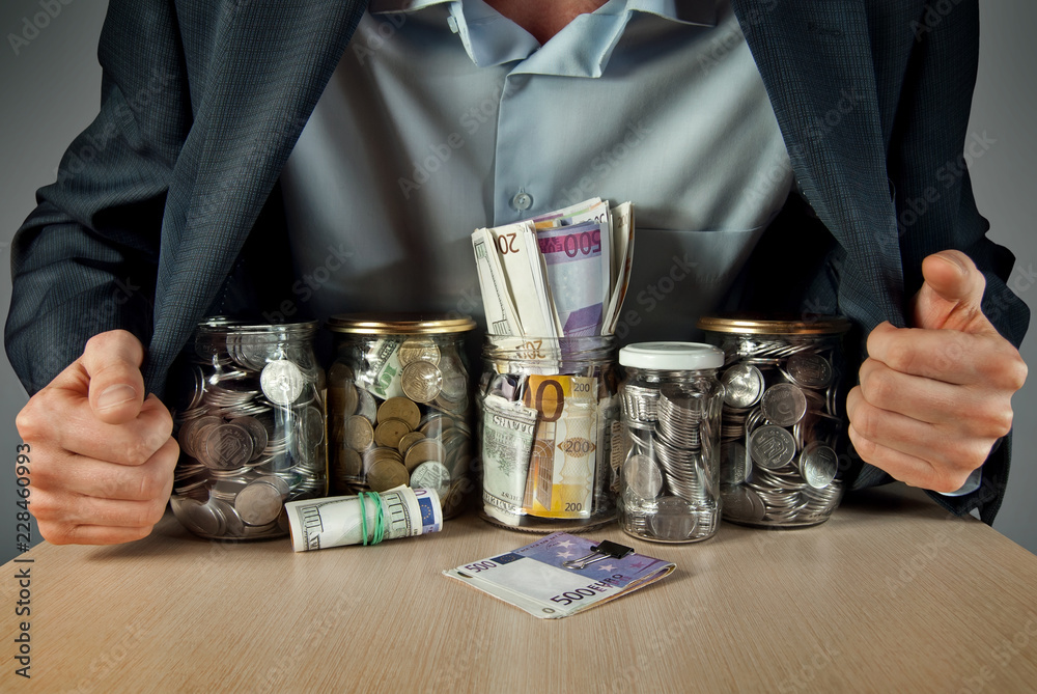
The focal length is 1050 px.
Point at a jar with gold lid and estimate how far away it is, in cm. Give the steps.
Location: (781, 418)
Edges: (779, 318), (783, 526)
Span in the image = √((783 − 779)² + (526 − 318)²) = 208 px
True span ≈ 11.6 cm
Distance from the camera = focal length × true span ÷ span in the image = 1050 × 11.6 ÷ 208 = 58.6 cm
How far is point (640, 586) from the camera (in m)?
0.507
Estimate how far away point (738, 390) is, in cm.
58.5
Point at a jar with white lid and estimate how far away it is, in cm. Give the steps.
Location: (671, 440)
Edges: (669, 542), (673, 342)
Span in the image = √((673 − 669)² + (542 − 342)²) = 200 px
True span ≈ 10.7 cm
Distance from the camera = focal length × true span ÷ span in the image = 1050 × 10.7 ÷ 200 = 56.2 cm
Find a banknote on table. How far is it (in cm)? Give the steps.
Location: (557, 580)
Edges: (445, 574), (675, 567)
Span in the image = √((675 − 445)² + (574 − 567)²) = 230 px
True span ≈ 11.3 cm
Distance from the camera = focal length × true span ÷ span in the image = 1050 × 11.3 ÷ 230 = 51.6 cm
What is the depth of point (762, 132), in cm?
65.1
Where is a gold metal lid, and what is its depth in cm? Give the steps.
Location: (774, 325)
Edges: (699, 323), (850, 327)
Span in the image = √((850 − 699)² + (327 − 323)²) = 151 px
True span ≈ 8.4 cm
Distance from the camera = focal length × true span ÷ span in the image = 1050 × 8.4 ÷ 151 = 58.4 cm
